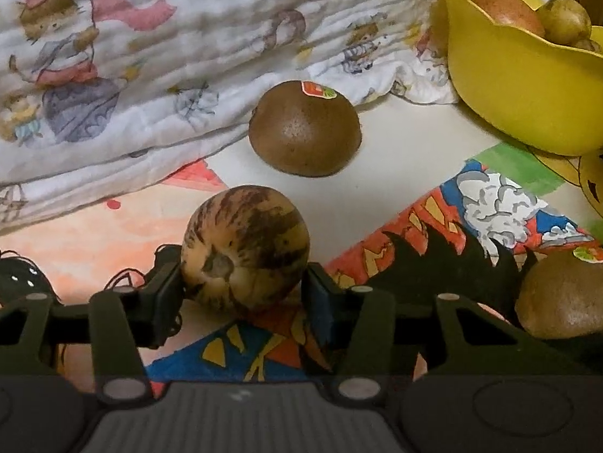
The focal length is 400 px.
The white printed blanket at column 56, row 1 is at a depth of 14.1 centimeters.
The yellow bowl at column 557, row 99 is at a depth of 20.6 centimeters.
The striped brown fruit at column 245, row 250 is at a depth of 13.0 centimeters.
Side to side, the width of the striped brown fruit at column 245, row 250 is about 4.5 centimeters.
